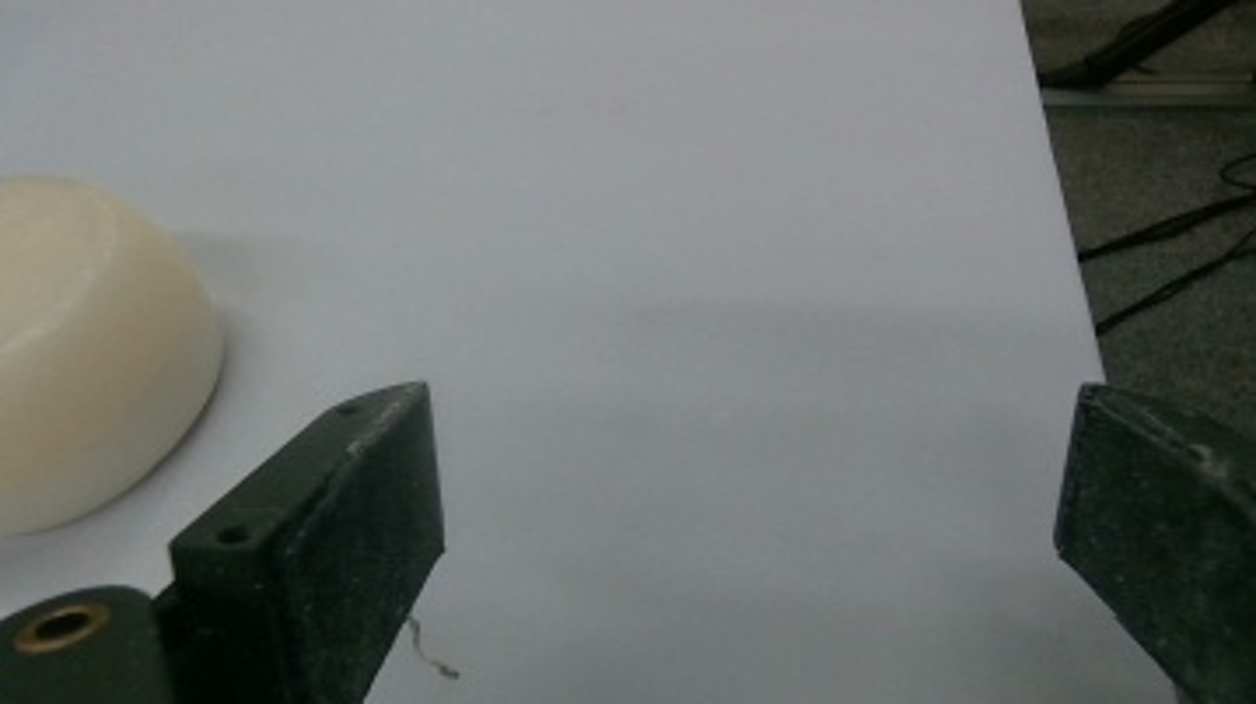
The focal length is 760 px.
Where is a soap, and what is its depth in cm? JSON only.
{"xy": [54, 373], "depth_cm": 12.2}
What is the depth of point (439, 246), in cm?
16.9
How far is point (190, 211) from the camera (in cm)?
18.7
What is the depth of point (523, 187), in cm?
17.7
